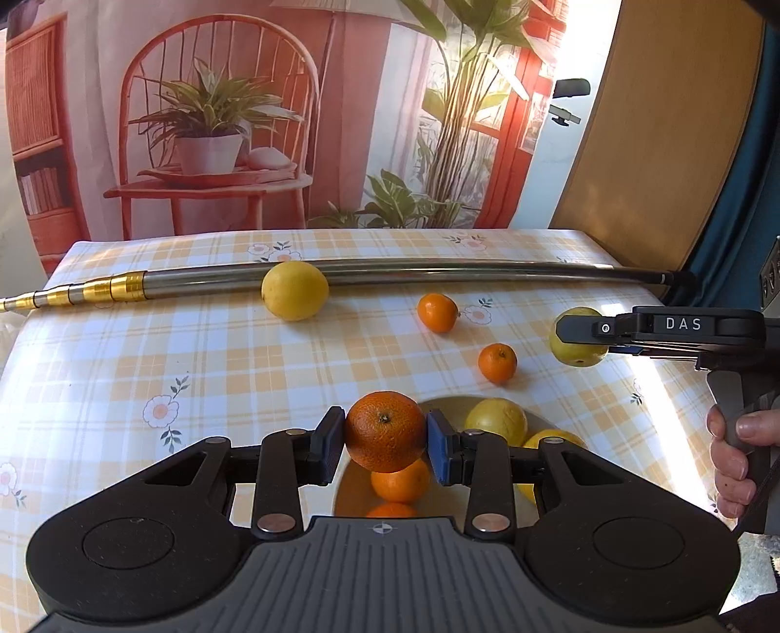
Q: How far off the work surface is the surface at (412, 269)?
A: 2.2 cm.
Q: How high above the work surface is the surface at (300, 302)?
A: 3.0 cm.
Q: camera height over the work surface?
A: 23.3 cm.
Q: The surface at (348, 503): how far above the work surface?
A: 2.4 cm.
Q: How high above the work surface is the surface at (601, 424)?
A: 0.0 cm.
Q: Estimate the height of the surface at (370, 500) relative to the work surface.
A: 1.9 cm.
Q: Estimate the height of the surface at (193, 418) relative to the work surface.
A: 0.0 cm.
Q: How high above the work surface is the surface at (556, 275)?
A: 1.7 cm.
